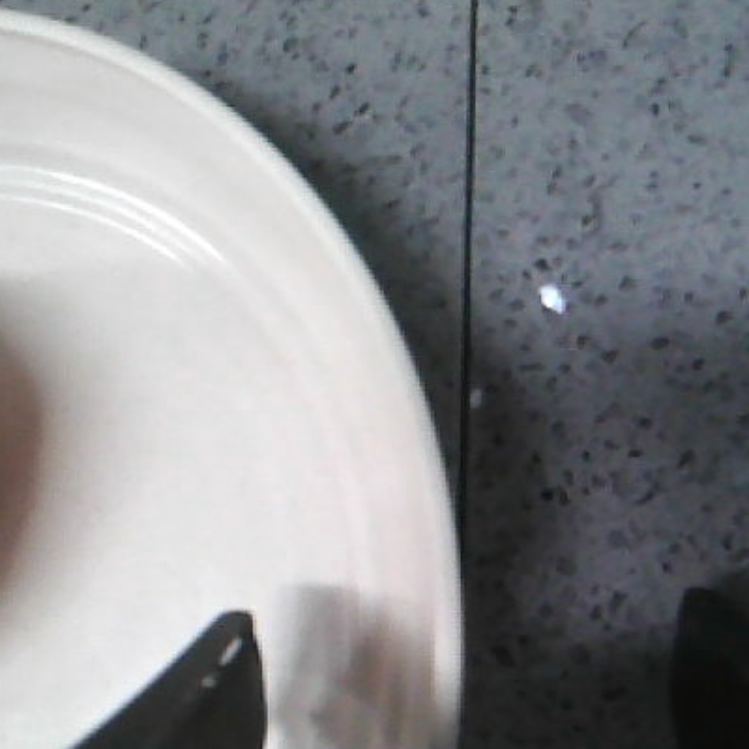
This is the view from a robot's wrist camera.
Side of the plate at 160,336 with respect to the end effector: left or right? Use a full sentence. The side of the gripper that the plate at 160,336 is on is the left.
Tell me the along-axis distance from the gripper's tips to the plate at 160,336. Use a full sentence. Depth-wise, along the approach, the plate at 160,336 lies in front of the fingers by 1.6in.
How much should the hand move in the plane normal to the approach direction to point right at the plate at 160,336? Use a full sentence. To center the plate at 160,336 on the tool axis, the gripper moves 2.0in left and 1.3in up.
